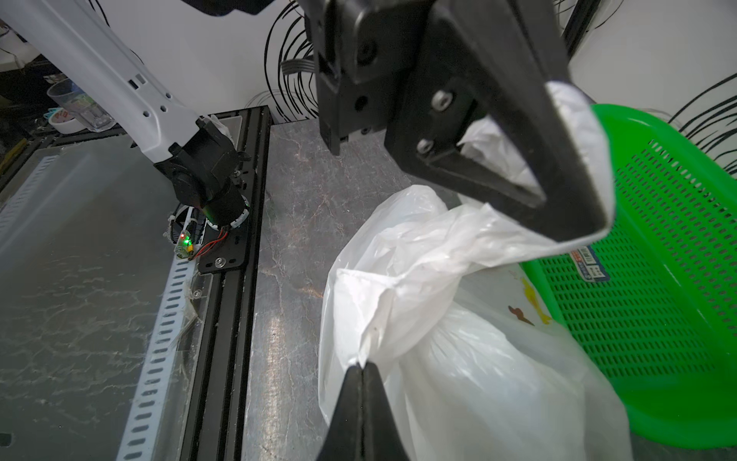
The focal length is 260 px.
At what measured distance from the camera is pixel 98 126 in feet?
2.02

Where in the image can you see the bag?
(478, 379)

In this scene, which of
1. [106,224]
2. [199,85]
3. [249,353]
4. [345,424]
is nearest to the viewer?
[345,424]

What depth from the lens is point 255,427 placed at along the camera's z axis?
283mm

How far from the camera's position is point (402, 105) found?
109mm

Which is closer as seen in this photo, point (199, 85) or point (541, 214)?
point (541, 214)

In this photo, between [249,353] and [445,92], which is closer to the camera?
[445,92]

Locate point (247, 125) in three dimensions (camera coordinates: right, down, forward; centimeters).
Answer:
(-26.0, -21.9, 58.6)

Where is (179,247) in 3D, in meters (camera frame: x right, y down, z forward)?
(-0.273, 0.025, 0.386)

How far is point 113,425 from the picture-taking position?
11.44 inches

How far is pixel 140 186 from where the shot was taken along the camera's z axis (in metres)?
0.50

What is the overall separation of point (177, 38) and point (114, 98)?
1.131ft

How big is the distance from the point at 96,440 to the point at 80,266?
0.839 ft

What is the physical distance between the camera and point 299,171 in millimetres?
495

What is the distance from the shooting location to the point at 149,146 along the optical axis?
293 millimetres

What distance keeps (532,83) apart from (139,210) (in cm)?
59.6

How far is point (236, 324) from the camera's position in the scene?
0.35 metres

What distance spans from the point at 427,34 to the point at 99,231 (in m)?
0.60
